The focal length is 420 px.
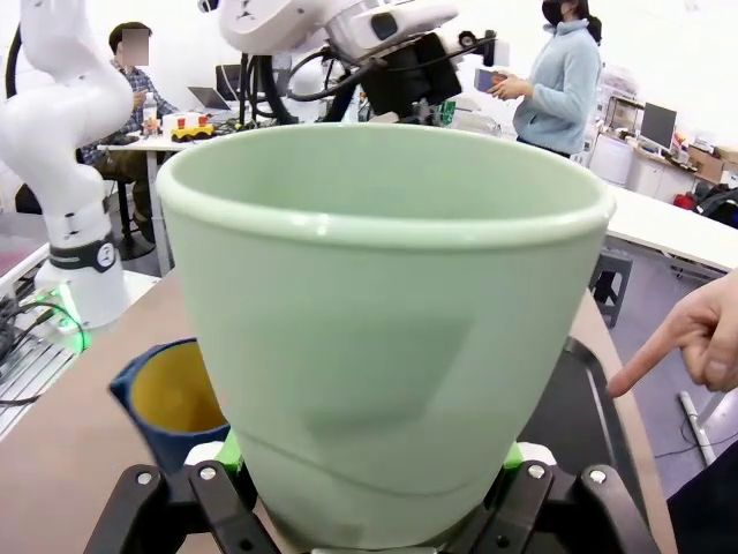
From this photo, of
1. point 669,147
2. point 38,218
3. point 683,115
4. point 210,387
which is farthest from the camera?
point 683,115

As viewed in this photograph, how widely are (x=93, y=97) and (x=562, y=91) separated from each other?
1.660 meters

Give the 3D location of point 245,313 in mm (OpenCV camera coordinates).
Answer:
(-17, 4, 55)

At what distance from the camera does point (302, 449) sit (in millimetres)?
68

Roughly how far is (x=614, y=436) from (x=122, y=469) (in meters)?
0.441

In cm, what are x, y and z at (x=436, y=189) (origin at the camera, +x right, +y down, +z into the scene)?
(1.8, -2.7, 11.1)

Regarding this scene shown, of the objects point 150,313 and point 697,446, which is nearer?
point 150,313

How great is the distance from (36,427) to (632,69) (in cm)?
514.0

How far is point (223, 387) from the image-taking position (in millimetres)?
72

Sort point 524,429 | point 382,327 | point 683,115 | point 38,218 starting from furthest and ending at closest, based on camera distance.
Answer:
point 683,115
point 38,218
point 524,429
point 382,327

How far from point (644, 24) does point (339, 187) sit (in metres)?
5.085

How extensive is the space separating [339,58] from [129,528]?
401 mm

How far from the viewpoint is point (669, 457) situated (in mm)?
1336

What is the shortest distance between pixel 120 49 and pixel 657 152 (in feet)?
13.630

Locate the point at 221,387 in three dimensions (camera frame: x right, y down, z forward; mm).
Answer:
(-28, 19, 72)

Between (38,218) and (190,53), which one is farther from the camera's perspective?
(190,53)

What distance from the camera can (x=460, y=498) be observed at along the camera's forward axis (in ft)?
0.264

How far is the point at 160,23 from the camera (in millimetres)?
2495

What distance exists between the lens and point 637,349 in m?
2.007

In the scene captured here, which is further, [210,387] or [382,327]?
[210,387]

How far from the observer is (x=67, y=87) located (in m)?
0.424

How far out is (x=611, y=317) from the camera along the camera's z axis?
7.220 feet

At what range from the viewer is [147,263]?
88.75 inches
